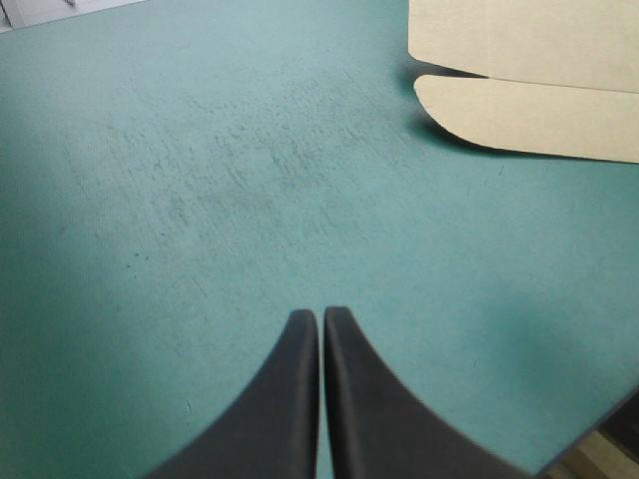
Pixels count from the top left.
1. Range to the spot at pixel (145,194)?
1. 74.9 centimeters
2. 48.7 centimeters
2
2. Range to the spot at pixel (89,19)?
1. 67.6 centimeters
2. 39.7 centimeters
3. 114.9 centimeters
1
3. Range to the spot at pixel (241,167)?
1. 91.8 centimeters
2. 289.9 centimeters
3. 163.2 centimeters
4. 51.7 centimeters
4
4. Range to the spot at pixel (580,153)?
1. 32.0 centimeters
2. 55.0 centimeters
2
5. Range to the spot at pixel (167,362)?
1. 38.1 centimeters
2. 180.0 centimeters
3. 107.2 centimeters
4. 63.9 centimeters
1
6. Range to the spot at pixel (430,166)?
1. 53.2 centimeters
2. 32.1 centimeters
1
